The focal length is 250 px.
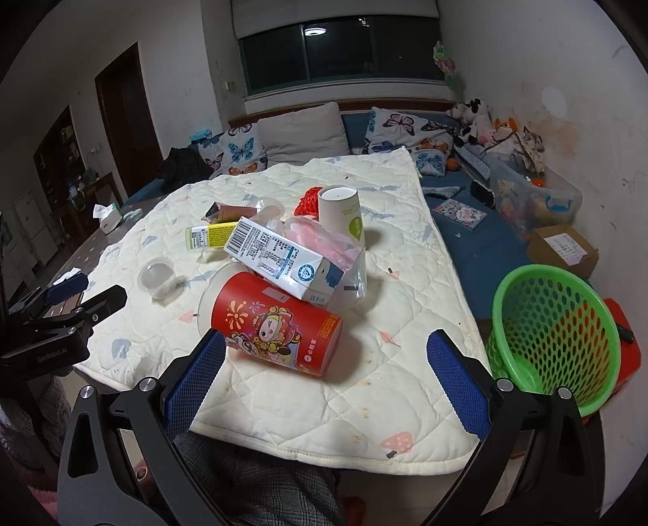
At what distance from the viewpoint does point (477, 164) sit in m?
1.159

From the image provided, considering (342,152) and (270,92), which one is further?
(270,92)

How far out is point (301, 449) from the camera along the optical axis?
163 mm

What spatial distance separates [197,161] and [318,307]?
1.983 metres

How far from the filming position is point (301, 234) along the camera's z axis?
29.9 centimetres

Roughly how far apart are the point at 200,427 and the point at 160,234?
1.628 feet

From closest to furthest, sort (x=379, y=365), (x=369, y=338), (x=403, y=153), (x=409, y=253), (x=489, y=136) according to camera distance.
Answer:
1. (x=379, y=365)
2. (x=369, y=338)
3. (x=409, y=253)
4. (x=403, y=153)
5. (x=489, y=136)

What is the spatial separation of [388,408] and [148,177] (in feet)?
9.849

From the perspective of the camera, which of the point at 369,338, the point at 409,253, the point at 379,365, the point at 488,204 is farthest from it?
the point at 488,204

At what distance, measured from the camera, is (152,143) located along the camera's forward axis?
188.9 centimetres

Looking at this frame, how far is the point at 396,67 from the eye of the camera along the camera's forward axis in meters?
1.830

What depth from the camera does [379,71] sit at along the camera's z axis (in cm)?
189.0

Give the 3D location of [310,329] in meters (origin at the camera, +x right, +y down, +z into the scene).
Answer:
(-0.012, 0.053, 0.191)

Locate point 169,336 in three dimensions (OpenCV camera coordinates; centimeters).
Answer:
(-20.3, 9.8, 26.8)

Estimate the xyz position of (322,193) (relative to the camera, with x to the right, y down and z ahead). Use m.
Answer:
(-0.004, -0.092, 0.332)

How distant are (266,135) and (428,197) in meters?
1.200

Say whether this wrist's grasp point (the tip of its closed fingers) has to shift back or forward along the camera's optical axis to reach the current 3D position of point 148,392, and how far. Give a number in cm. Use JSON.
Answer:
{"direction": "back", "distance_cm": 7.0}

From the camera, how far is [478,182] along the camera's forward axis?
1.032 metres

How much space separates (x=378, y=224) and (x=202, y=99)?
2133 millimetres

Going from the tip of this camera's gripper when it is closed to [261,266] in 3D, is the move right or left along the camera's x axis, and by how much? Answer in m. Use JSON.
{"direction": "left", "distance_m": 0.060}

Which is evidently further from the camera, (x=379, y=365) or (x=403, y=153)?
(x=403, y=153)

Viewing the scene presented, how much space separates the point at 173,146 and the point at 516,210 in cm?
263.5

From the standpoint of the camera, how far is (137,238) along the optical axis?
0.520 metres

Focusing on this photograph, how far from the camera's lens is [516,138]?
0.867 m

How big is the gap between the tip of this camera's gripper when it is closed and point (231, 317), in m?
0.106

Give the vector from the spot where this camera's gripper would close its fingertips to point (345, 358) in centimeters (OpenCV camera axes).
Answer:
(1.8, 5.7, 9.8)

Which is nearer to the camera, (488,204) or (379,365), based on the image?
(379,365)
